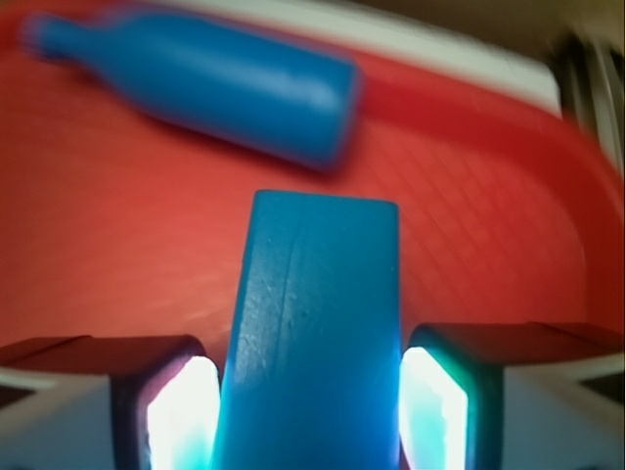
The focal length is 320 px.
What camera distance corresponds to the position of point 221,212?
11.0 cm

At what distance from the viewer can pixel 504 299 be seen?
11.1 centimetres

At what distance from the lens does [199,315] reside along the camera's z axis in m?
0.101

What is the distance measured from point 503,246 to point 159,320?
0.123 metres

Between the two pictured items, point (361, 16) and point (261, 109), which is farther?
point (361, 16)

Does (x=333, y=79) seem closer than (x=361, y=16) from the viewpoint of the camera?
Yes

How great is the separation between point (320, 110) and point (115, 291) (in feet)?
0.280

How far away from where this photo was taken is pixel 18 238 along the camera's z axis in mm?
104

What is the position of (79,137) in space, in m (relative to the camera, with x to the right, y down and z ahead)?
(-0.080, -0.038, 0.114)

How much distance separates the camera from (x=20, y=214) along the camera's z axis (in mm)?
106

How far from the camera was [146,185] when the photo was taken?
0.363 feet

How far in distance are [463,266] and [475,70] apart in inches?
3.67

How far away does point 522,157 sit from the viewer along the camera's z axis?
0.404ft

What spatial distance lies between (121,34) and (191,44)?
0.076 ft

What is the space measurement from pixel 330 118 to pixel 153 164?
0.210 feet

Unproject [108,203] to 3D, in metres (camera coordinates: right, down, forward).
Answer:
(-0.065, -0.013, 0.108)

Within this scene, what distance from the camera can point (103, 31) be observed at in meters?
0.097

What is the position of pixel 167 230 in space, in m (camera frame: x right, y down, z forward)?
(-0.043, -0.003, 0.107)

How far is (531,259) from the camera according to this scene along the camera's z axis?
116 mm

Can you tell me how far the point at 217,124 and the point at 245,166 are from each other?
18 millimetres
